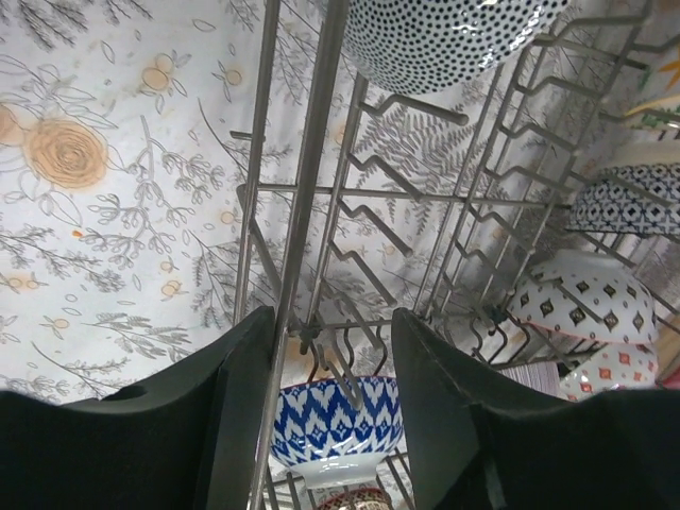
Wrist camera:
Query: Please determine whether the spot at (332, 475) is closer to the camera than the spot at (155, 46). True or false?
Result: false
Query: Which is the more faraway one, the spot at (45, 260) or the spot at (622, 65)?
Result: the spot at (622, 65)
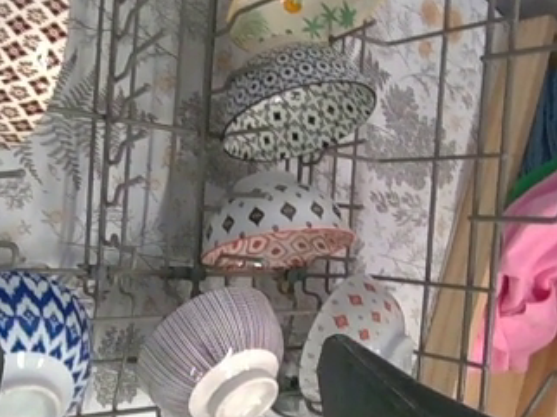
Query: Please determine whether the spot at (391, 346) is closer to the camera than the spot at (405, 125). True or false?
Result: true
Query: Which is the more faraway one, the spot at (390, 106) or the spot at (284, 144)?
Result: the spot at (390, 106)
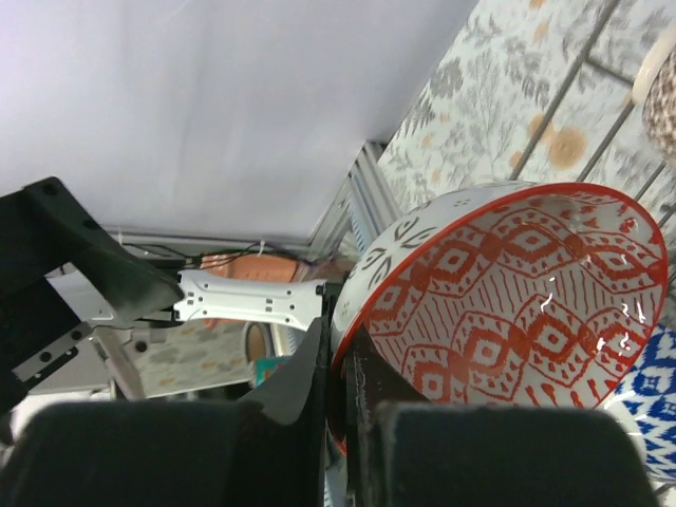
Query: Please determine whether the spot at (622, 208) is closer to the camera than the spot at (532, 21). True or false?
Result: true
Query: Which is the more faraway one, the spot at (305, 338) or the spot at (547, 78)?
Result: the spot at (547, 78)
